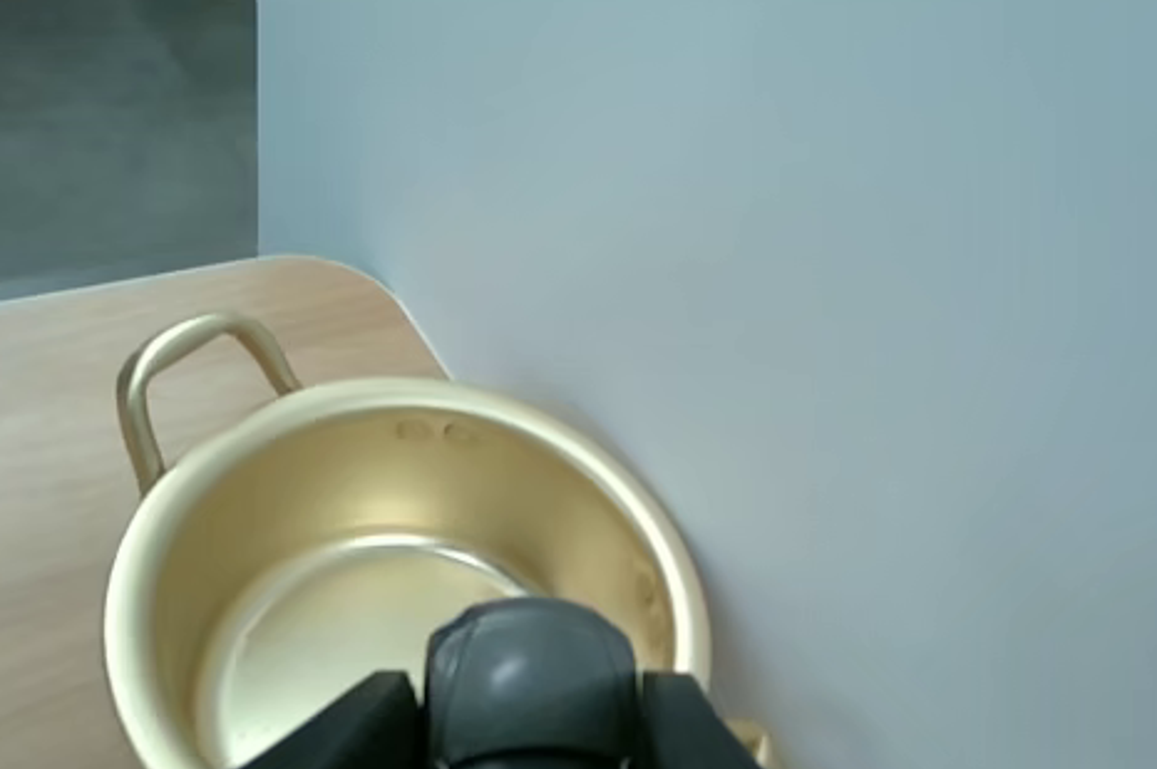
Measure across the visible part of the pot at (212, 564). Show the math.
Physical size ≈ 15.3 cm
Opposite edges: (109, 576), (620, 462)
Apparent size = sqrt((620 - 109)^2 + (576 - 462)^2) = 524 px
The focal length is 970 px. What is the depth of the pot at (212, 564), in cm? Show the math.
Depth = focal length * physical size / apparent size = 970 * 15.3 / 524 = 28.3 cm
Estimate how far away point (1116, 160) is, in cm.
17.2
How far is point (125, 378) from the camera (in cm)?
26.6
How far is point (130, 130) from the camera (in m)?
1.474
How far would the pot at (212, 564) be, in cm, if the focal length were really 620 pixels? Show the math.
Depth = focal length * physical size / apparent size = 620 * 15.3 / 524 = 18.1 cm
